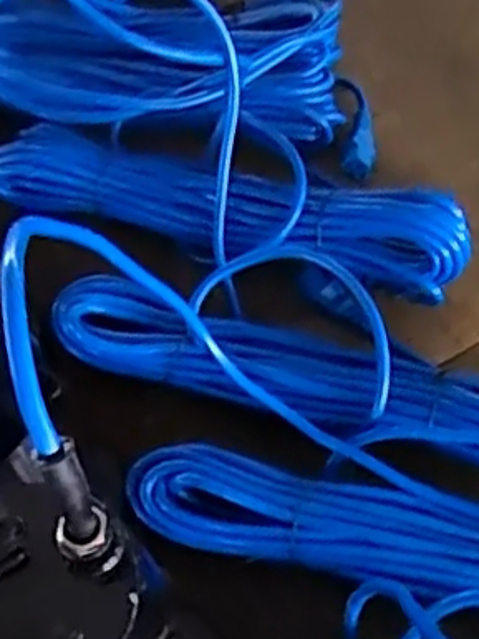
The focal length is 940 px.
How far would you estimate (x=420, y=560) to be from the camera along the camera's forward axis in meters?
0.537

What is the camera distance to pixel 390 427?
0.570m

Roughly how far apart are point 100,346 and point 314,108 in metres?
0.269

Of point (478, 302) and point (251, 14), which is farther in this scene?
point (251, 14)

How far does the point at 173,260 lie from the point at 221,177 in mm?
75

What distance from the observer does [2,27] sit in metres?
0.772

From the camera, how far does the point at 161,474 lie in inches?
21.81

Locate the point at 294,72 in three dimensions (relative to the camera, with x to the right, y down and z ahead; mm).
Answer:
(43, -194, 733)

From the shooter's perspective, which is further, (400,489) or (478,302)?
(478,302)

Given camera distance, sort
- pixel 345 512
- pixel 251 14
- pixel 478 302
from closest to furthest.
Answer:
1. pixel 345 512
2. pixel 478 302
3. pixel 251 14

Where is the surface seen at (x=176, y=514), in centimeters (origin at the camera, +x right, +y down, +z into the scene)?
(-3.6, 11.4, 55.7)

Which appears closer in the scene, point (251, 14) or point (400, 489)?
point (400, 489)

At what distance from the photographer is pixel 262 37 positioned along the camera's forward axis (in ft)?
2.493

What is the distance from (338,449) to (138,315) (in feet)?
0.531

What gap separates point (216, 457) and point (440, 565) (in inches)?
5.66

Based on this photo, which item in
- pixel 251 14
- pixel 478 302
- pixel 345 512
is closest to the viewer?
pixel 345 512

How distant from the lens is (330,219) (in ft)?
2.120

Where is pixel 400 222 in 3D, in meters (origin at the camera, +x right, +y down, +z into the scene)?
(0.109, -0.066, 0.631)

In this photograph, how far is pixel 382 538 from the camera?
53.9 centimetres

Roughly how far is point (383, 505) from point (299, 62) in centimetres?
36.6

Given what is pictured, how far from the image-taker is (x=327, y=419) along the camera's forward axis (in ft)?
1.908

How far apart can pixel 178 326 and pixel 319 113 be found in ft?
0.748

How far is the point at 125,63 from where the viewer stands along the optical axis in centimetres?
75.8
